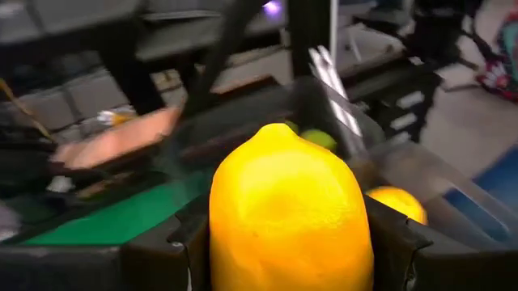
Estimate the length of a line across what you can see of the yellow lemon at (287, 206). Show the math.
True size ≈ 5.0 cm
Edge pixels: (209, 206), (365, 206)
Size in pixels = 365 - 209 = 156 px
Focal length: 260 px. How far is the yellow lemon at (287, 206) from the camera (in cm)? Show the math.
Depth = focal length · true size / size in pixels = 260 · 5.0 / 156 = 8.3 cm
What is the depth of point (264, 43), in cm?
54.8
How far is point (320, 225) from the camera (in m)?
0.077
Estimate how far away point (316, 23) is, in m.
0.289
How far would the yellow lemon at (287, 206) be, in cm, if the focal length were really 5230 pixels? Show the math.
Depth = focal length · true size / size in pixels = 5230 · 5.0 / 156 = 167.6 cm
